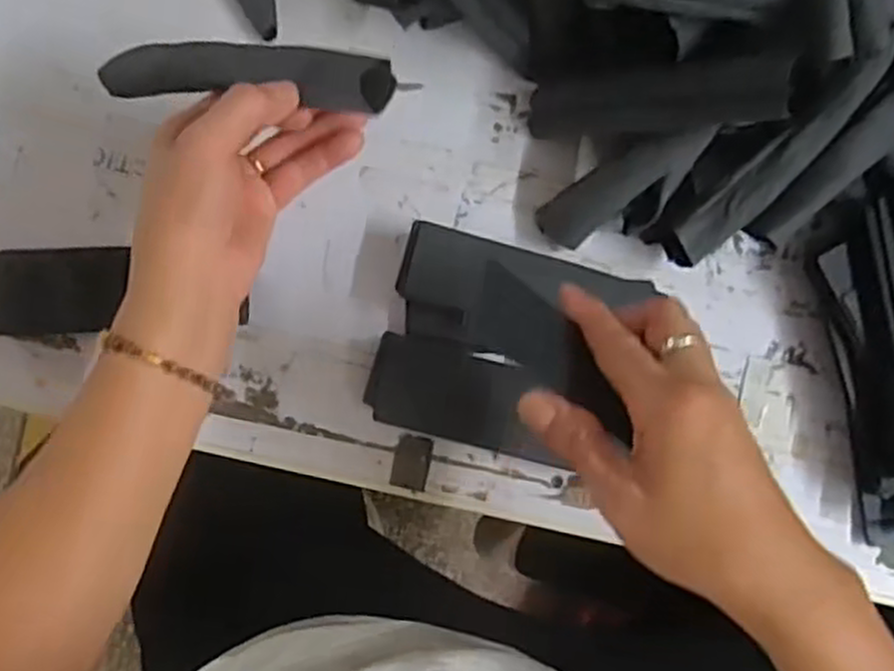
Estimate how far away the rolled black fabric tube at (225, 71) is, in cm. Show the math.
Opposite edges: (102, 65), (396, 84)
True size ≈ 15.0 cm
Size in pixels = √((396 − 102)² + (84 − 65)²) = 295 px
Focal length ≈ 800 px
Depth = focal length × true size / size in pixels = 800 × 15.0 / 295 = 40.7 cm
